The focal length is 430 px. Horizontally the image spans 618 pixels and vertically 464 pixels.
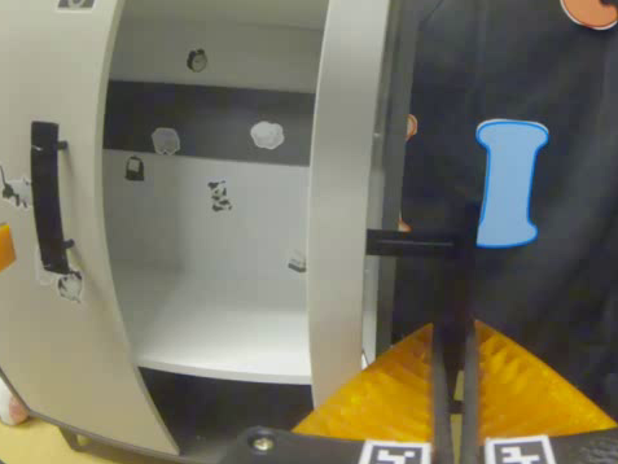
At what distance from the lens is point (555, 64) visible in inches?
30.20

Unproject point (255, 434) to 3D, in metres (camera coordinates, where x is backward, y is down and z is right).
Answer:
(-0.085, 0.052, -0.016)

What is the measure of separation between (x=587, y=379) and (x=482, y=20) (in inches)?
49.84

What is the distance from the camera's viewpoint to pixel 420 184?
0.879 meters

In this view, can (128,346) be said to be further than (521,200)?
No

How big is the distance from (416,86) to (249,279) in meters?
0.561

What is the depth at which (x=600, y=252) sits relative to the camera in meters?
0.894

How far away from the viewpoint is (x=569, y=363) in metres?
1.070

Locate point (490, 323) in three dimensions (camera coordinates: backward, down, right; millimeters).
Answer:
(-977, 283, 442)

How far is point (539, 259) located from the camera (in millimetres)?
910

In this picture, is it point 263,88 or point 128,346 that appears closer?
point 128,346

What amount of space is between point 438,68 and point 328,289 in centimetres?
82.7

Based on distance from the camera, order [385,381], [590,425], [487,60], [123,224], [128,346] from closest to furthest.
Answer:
[590,425]
[385,381]
[128,346]
[123,224]
[487,60]

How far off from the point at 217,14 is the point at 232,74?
0.104 meters

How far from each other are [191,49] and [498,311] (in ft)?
3.085

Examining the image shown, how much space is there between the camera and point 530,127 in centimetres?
81.4

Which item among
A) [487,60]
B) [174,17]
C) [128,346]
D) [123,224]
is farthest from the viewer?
[487,60]

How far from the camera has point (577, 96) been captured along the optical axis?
30.60 inches

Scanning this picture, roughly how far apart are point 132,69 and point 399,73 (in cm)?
43.0

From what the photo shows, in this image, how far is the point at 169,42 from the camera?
541mm

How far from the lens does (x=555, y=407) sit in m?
0.082

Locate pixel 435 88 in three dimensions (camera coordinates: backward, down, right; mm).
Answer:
(-812, -349, 265)

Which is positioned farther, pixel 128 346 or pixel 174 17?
pixel 174 17
